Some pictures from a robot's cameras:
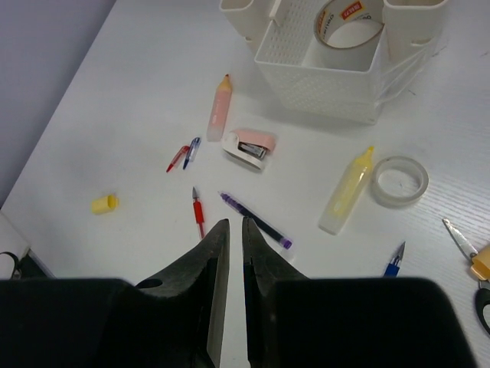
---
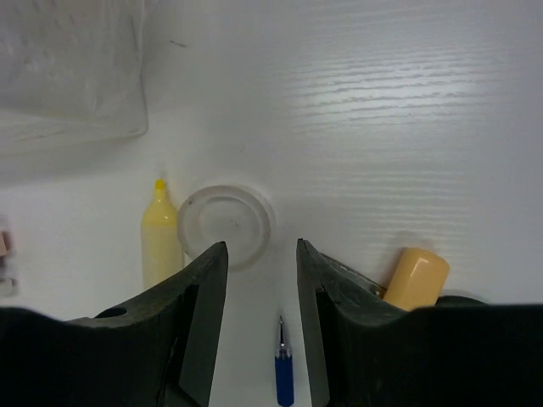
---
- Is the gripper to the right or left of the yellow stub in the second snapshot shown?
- left
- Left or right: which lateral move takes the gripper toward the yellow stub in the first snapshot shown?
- left
